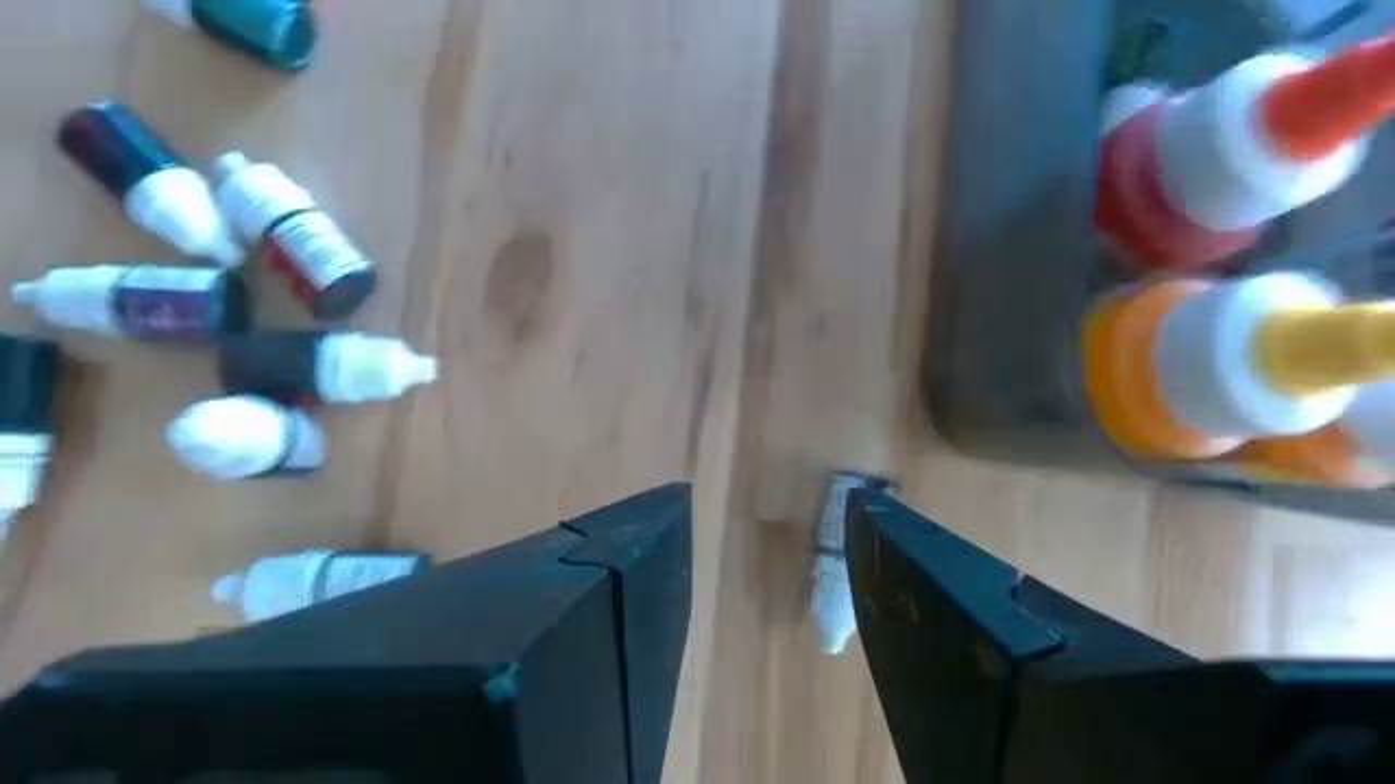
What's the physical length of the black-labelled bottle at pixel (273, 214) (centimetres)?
5.0 centimetres.

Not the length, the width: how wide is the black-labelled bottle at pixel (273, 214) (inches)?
0.6 inches.

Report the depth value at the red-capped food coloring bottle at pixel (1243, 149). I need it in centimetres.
12.1 centimetres.

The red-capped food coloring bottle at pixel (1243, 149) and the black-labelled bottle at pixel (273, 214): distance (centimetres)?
20.7 centimetres.

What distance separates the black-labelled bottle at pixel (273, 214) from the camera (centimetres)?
17.5 centimetres.

